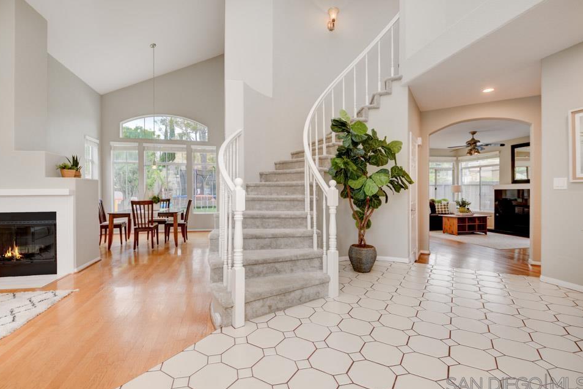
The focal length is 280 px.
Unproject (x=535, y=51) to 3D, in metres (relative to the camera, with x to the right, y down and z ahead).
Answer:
(2.54, -1.50, 2.94)

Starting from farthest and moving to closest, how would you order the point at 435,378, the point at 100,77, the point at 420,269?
the point at 100,77 → the point at 420,269 → the point at 435,378

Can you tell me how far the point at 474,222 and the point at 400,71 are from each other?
553 cm

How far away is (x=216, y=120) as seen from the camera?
24.8ft

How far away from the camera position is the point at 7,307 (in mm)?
2463

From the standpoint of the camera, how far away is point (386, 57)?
5.33m

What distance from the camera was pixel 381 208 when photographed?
4.02m

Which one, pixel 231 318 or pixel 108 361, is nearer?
pixel 108 361

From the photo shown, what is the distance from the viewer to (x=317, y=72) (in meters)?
5.06

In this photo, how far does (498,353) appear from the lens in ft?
5.67

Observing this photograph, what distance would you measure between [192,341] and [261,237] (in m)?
1.12

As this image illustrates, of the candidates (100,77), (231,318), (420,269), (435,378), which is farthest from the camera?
(100,77)

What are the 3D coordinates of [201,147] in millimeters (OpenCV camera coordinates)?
(-2459, -1291, 7530)

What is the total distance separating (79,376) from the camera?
1.54 m

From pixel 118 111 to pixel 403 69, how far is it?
677 cm

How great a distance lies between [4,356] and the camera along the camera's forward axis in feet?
5.67

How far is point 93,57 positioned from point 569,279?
8.07 m

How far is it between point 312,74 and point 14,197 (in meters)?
4.70

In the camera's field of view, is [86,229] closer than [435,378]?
No

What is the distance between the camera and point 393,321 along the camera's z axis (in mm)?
2153

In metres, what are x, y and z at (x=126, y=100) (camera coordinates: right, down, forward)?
(-4.25, -2.42, 7.09)

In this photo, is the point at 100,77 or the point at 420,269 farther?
the point at 100,77

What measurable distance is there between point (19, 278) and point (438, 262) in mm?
5513
